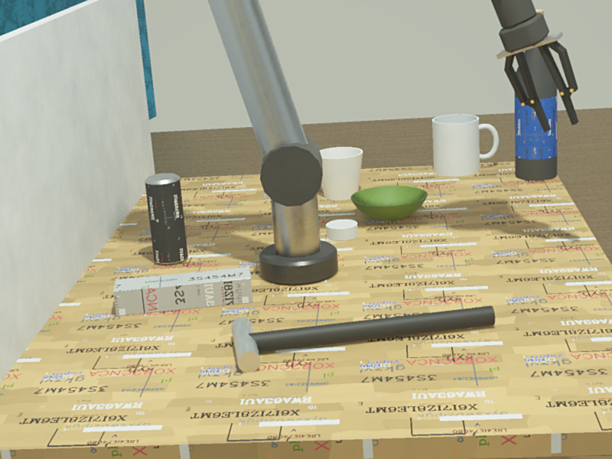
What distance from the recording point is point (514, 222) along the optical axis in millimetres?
1764

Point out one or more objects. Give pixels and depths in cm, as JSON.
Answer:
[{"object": "can", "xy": [166, 219], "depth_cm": 165.3}, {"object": "mug", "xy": [459, 144], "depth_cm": 204.4}]

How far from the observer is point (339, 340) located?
1.337 meters

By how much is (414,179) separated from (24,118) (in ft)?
2.783

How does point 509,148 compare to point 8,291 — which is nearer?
point 8,291

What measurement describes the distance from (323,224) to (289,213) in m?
0.287

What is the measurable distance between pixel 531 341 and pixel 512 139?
14.372ft

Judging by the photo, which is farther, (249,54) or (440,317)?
(249,54)

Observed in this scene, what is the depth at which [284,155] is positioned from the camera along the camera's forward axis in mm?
1505

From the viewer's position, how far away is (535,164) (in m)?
1.985

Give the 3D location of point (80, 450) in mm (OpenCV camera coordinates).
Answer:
(-235, 230, 1143)

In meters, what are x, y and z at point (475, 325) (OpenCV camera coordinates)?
(0.209, 0.119, 1.356)

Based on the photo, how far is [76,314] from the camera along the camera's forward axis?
4.946ft

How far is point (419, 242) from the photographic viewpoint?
1.700 m

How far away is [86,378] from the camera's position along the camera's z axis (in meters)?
1.302

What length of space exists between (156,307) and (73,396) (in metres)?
0.258

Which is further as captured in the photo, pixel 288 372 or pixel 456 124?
pixel 456 124

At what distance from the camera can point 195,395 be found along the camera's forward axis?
4.061 feet
